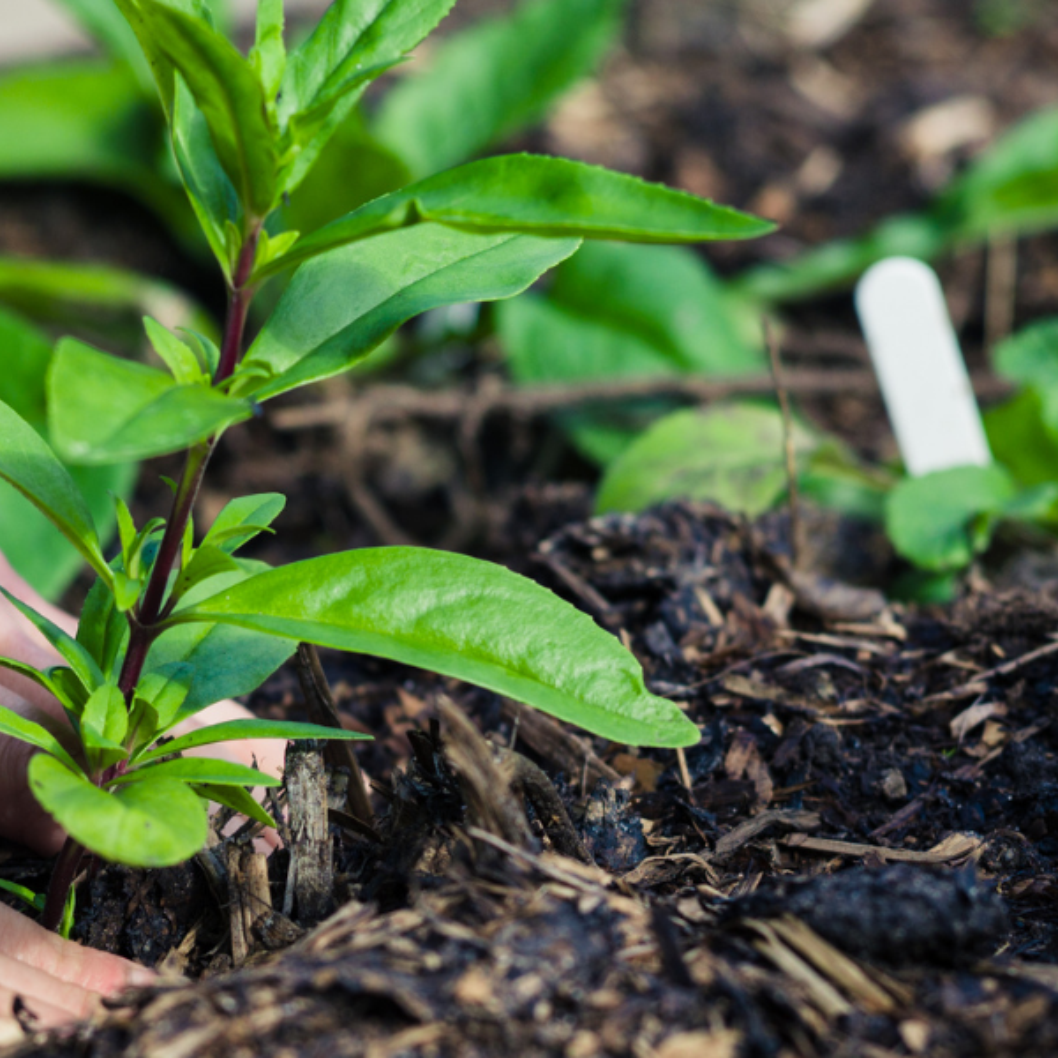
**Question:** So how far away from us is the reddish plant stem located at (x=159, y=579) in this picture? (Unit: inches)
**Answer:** roughly 11.8 in

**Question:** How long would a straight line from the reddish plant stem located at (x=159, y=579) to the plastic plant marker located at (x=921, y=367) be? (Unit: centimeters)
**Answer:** roughly 24.9 cm

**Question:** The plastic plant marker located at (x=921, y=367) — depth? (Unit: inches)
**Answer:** roughly 19.2 in

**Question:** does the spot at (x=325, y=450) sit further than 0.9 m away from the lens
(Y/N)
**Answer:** N

